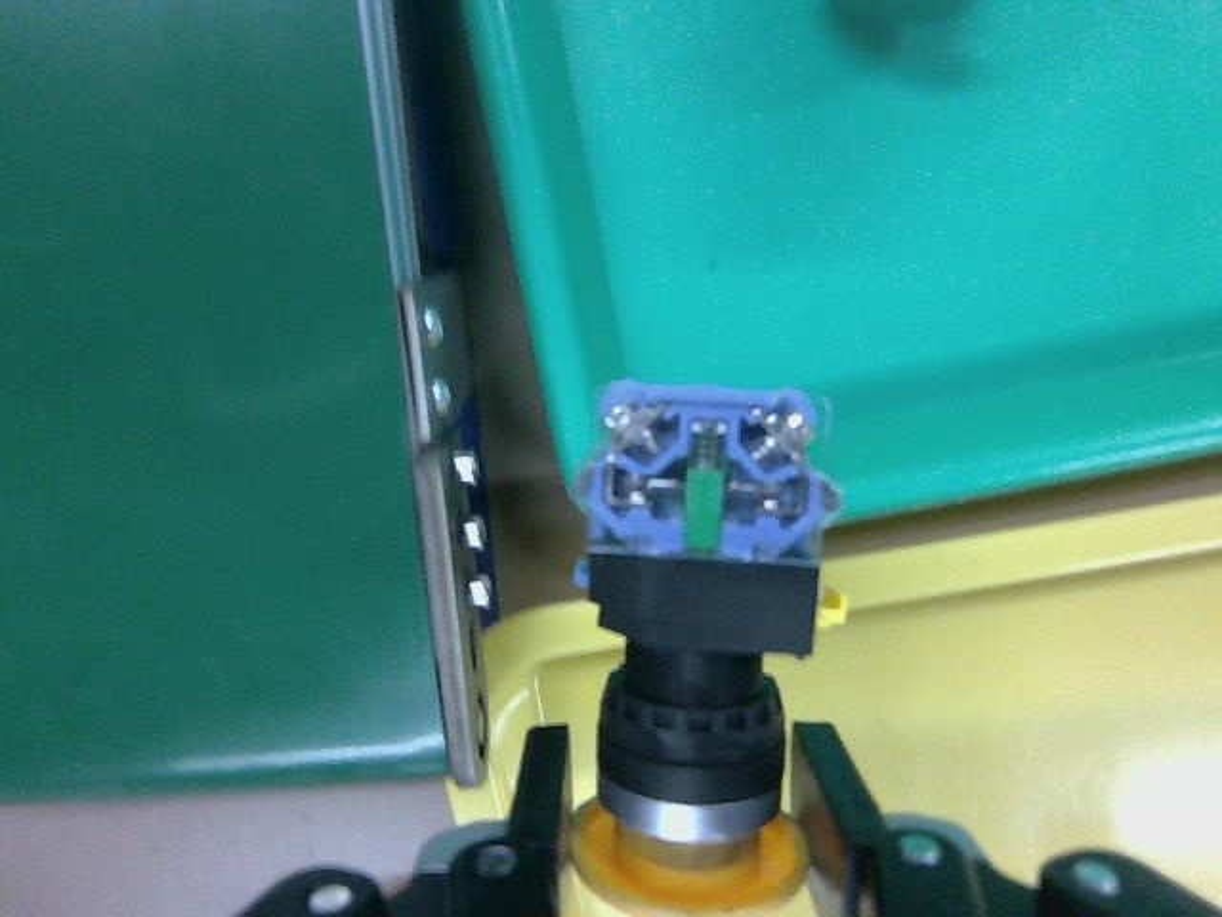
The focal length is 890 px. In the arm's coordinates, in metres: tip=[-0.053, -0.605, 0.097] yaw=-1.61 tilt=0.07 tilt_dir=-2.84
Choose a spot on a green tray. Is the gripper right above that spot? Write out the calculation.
Green tray: pixel (936, 214)
Going straight down, the gripper lands at: (680, 778)
Offset right in the image ≈ 0.077 m
Offset up in the image ≈ 0.106 m
Image right, in the arm's axes = (cos(yaw), sin(yaw)) = (cos(-1.61), sin(-1.61)) = (-0.039, -0.999)
Image up, in the arm's axes = (-sin(yaw), cos(yaw)) = (0.999, -0.039)
Move = offset right × image right + offset up × image up = 0.077 × (-0.039, -0.999) + 0.106 × (0.999, -0.039) = (0.103, -0.081) m
Target = tip + move = (-0.053, -0.605) + (0.103, -0.081) = (0.050, -0.686) m
Distance to move = √(0.103² + (-0.081)²) = 0.131 m
Lined up (within 0.02 m)? 0.131 ≥ 0.02, so no
